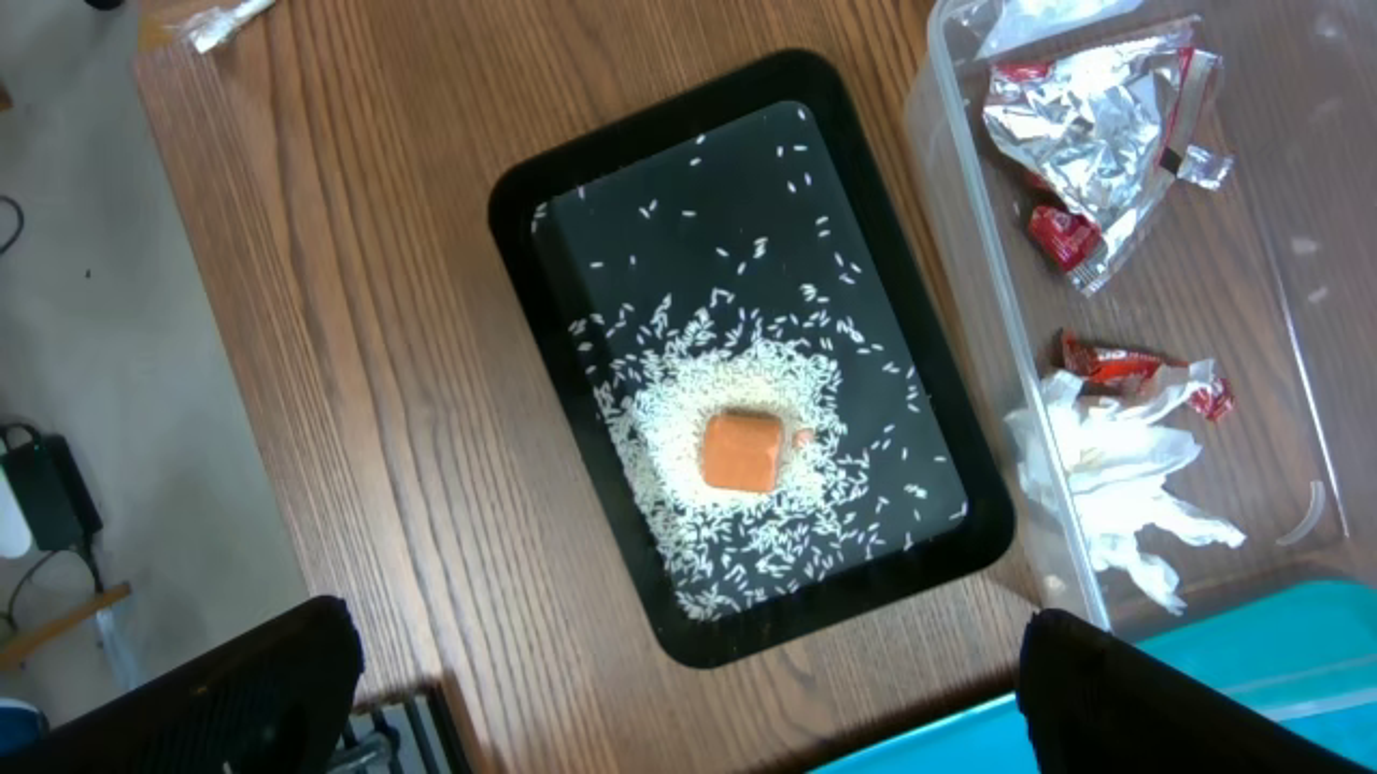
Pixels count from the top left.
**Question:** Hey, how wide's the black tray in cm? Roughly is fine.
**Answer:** 20 centimetres

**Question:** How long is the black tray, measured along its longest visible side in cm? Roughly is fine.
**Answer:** 29 centimetres

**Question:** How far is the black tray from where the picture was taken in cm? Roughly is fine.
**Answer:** 37 centimetres

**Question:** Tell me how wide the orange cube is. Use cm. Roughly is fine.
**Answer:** 4 centimetres

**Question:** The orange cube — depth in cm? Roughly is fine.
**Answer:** 36 centimetres

